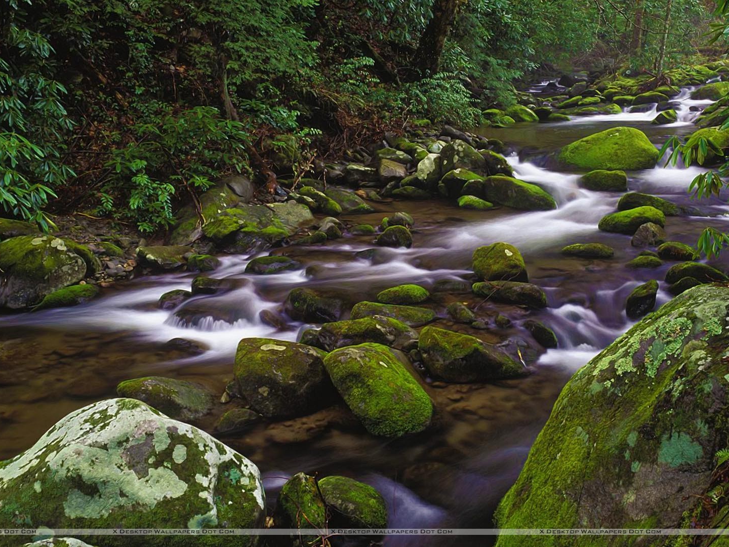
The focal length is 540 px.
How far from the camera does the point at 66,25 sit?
898 cm

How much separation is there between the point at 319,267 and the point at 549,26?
17.3 meters

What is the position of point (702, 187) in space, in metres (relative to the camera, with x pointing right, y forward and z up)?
(1.94, 2.98, 0.49)

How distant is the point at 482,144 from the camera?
14756mm

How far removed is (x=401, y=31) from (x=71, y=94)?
8.90m

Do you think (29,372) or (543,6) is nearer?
(29,372)

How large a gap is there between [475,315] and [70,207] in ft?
22.6

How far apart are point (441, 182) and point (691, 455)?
10101mm

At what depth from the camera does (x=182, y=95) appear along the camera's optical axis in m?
11.0

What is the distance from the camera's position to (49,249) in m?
7.55

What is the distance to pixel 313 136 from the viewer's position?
12.7 m

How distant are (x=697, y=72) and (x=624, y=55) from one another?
15.8 feet

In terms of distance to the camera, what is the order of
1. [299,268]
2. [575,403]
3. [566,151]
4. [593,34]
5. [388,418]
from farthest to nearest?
[593,34] → [566,151] → [299,268] → [388,418] → [575,403]

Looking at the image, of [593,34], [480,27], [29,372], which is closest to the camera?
[29,372]

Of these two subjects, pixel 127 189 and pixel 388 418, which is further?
pixel 127 189

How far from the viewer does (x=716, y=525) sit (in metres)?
1.63

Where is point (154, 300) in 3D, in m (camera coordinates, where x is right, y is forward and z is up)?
(-2.79, 7.42, -0.36)

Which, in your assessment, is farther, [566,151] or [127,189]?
[566,151]

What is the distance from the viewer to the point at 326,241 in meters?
9.33

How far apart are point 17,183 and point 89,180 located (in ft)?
10.5

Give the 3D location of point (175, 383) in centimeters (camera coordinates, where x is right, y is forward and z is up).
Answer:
(-166, 489, -97)

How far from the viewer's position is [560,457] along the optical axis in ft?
7.88

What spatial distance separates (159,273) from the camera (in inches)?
329
